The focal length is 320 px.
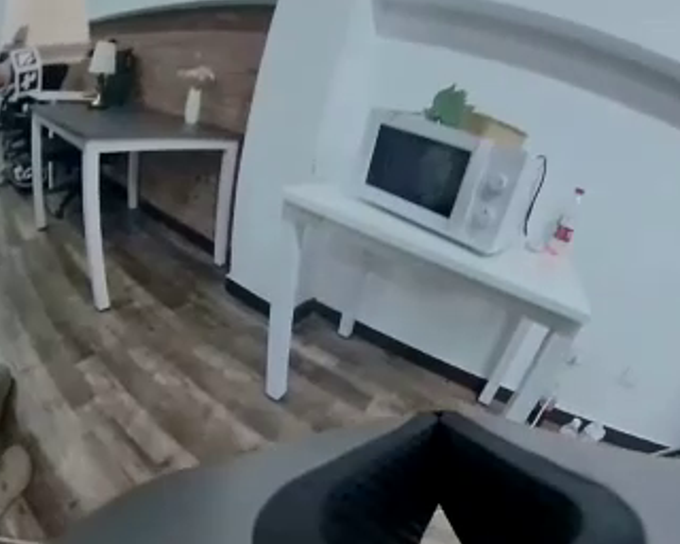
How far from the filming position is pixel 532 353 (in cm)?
113.8

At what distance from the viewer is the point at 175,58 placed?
1937 mm

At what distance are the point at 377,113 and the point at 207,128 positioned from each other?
133.4cm

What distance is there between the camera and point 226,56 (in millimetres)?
1667

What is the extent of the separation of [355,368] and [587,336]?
992 millimetres

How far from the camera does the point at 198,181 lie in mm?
2031

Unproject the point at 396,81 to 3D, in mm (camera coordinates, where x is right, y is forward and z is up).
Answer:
(192, 1159, 764)

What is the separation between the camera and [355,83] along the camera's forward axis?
1.207 metres

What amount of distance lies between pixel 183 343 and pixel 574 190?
1.665 meters

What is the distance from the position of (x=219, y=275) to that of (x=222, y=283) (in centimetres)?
9.8

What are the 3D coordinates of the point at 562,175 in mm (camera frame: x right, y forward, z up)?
(753, 902, 344)

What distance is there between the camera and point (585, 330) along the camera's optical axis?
3.261ft

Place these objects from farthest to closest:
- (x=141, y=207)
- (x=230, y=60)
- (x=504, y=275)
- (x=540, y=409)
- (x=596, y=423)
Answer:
(x=141, y=207), (x=230, y=60), (x=540, y=409), (x=596, y=423), (x=504, y=275)

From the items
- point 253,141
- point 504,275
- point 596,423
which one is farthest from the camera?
point 253,141

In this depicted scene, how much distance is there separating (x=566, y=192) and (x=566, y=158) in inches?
4.83

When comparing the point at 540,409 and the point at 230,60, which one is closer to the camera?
the point at 540,409

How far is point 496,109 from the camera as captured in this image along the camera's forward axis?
97.1 centimetres

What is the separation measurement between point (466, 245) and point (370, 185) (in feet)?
1.023

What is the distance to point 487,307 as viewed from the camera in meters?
1.202

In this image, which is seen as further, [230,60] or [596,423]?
[230,60]

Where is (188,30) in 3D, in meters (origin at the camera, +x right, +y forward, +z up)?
(-1.087, 1.818, 1.529)

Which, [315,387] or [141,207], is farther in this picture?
[141,207]

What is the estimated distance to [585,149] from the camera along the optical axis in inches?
32.71
